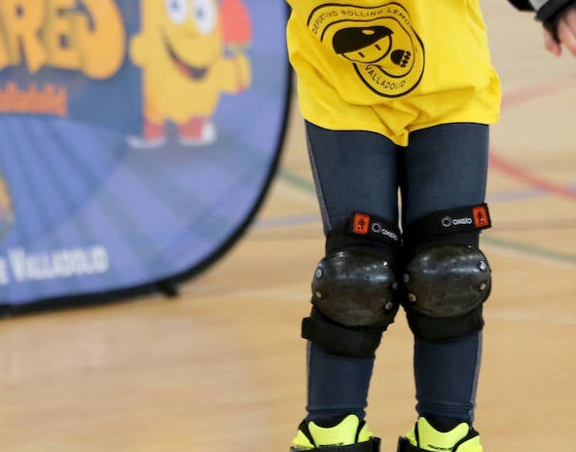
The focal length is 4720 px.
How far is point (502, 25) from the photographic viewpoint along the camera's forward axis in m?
20.9

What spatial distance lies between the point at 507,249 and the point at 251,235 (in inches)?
35.5

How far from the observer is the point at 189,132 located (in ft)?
37.9

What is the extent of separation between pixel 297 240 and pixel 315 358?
226 inches

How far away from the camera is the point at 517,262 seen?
11.7m

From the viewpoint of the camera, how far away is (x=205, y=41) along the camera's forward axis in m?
11.6

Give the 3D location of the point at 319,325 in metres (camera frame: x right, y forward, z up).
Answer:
(0.04, 6.67, -0.14)

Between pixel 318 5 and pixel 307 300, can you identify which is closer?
pixel 318 5

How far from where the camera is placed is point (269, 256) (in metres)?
12.1

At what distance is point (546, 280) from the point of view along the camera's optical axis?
1128 cm

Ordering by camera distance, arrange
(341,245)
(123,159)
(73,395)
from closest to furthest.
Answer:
(341,245)
(73,395)
(123,159)

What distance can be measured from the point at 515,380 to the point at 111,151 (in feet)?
7.03

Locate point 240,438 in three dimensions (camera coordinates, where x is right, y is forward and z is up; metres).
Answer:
(-0.09, 8.67, -0.39)

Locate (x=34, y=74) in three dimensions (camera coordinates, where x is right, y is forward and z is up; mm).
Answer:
(-600, 11149, 358)

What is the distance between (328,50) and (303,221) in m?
6.17

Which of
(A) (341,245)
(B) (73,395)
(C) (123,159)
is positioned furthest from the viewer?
(C) (123,159)

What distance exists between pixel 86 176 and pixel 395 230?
4537 millimetres

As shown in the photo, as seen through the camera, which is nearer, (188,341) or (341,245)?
(341,245)

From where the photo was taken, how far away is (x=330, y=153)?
6813 mm

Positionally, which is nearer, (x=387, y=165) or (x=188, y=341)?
(x=387, y=165)

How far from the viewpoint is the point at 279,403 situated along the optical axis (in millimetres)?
9210

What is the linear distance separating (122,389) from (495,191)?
13.2ft

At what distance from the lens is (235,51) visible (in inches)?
461
